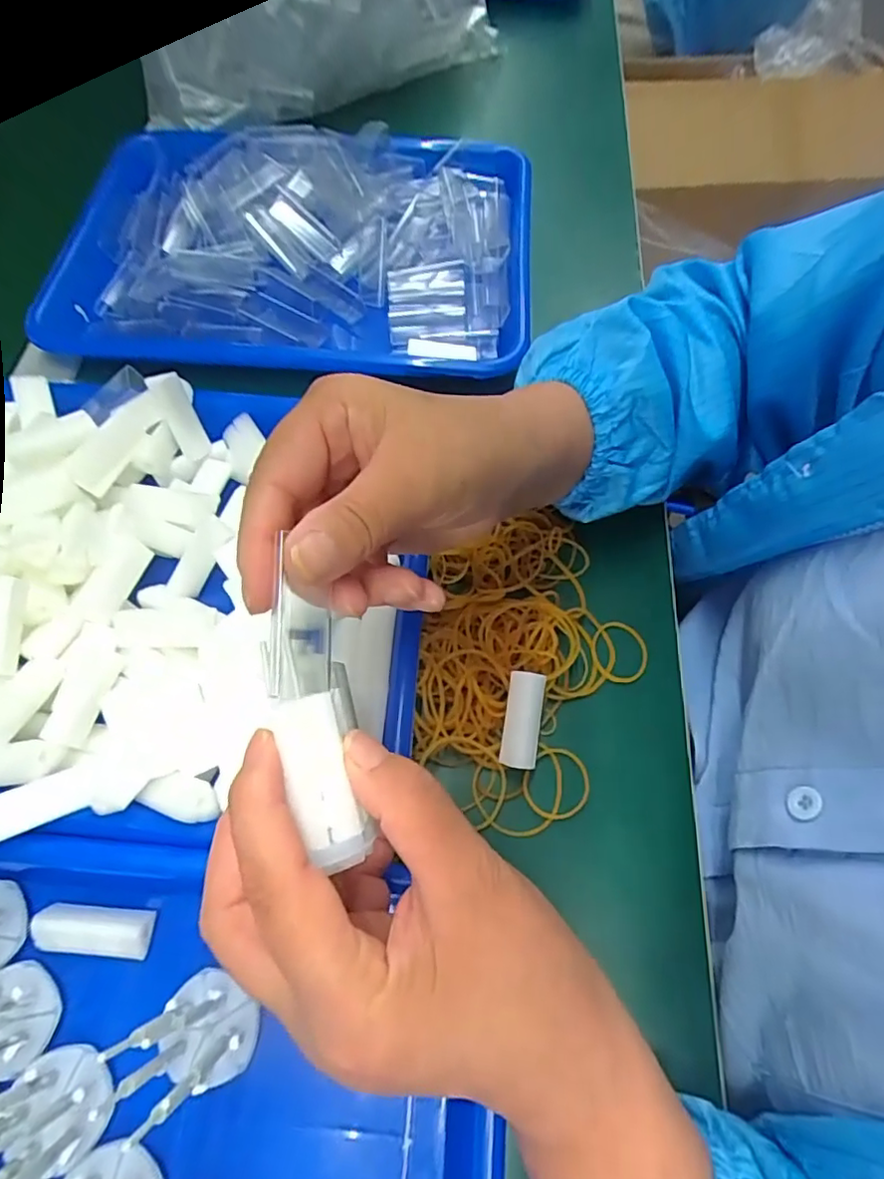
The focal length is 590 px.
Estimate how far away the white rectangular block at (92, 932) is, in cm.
25.0
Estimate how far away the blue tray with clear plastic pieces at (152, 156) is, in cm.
42.4
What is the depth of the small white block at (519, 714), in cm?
28.9
